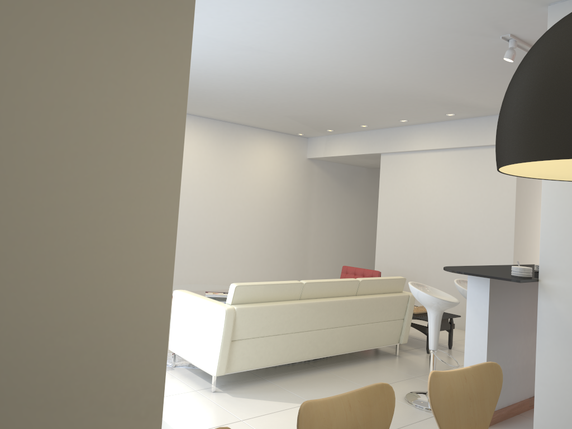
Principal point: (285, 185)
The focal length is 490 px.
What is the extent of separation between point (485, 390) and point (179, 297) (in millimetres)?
3099

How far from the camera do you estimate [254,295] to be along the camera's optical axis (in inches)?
172

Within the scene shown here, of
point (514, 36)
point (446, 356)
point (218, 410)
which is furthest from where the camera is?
point (446, 356)

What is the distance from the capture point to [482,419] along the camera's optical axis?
2304 mm

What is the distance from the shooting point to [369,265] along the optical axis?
38.0 ft

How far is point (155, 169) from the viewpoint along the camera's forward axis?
210cm

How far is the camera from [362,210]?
37.6 ft

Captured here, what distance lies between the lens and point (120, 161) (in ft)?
6.58

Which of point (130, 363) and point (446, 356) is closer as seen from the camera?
point (130, 363)

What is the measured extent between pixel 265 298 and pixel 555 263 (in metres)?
2.35

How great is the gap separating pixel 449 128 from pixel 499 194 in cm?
132

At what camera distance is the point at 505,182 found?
709cm

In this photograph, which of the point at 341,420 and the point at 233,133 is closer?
the point at 341,420

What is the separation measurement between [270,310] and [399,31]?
2697 mm

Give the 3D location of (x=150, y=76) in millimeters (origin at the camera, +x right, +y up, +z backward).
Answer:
(-572, 458, -2088)

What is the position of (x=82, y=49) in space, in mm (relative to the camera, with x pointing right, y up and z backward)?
(-789, 526, -1915)

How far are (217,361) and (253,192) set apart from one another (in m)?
5.55

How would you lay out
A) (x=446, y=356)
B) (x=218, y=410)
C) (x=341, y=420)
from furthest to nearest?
1. (x=446, y=356)
2. (x=218, y=410)
3. (x=341, y=420)

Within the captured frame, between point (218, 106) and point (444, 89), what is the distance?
3.55 m

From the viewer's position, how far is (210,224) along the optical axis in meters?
8.92

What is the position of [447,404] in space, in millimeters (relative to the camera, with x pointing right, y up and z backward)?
(717, -974, -2201)

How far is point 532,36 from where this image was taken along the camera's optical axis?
421 centimetres

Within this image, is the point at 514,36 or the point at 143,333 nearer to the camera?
the point at 143,333
